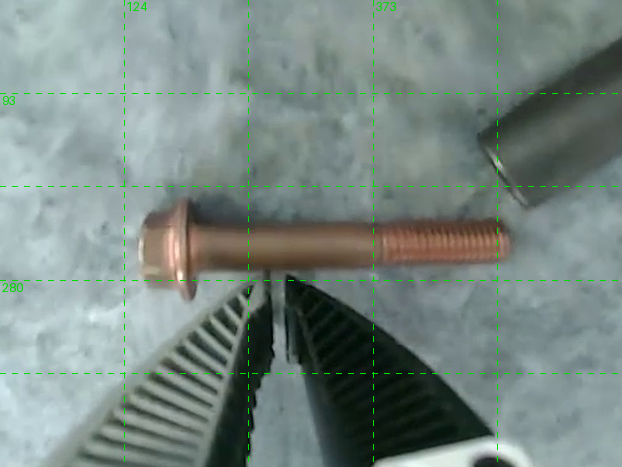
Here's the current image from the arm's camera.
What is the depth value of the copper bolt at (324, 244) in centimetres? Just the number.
11.5
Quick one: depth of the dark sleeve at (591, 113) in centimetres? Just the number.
9.8
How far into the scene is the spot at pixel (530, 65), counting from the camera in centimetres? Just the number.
10.4
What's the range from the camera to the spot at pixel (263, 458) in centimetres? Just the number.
14.6
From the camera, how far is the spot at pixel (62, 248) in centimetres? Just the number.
12.2
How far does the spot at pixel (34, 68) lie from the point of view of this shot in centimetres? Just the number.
10.6
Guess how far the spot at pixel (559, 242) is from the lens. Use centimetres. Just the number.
11.8
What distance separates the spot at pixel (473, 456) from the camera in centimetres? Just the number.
7.6
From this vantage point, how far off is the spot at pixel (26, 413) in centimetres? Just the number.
14.1
